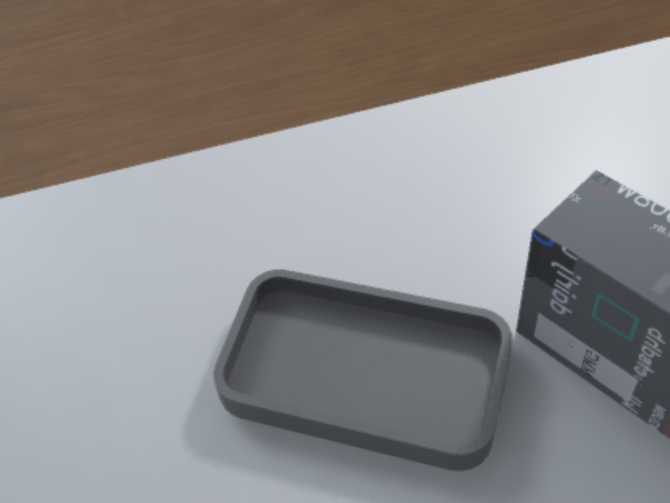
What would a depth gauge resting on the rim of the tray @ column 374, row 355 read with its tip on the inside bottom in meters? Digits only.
0.016

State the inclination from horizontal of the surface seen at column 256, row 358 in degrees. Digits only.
0

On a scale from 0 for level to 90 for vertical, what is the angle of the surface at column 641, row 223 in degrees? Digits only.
0

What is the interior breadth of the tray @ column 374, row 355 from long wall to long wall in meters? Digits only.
0.089

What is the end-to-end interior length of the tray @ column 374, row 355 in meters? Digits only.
0.160

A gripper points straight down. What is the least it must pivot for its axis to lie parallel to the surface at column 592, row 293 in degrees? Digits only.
0

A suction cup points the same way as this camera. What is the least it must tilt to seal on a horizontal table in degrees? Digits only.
38

